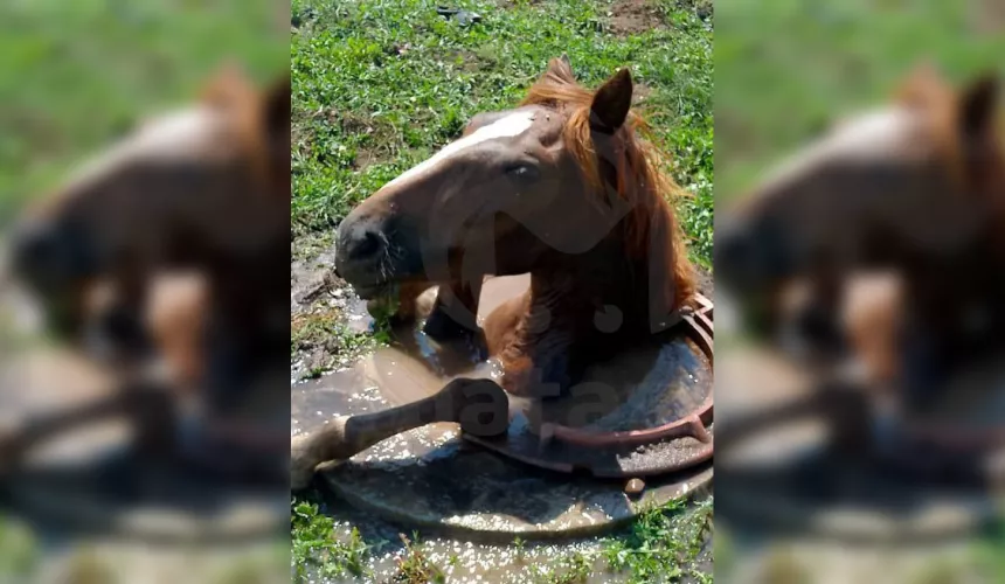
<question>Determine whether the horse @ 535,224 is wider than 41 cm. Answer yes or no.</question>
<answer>Yes</answer>
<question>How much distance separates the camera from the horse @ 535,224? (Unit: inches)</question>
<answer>104.4</answer>
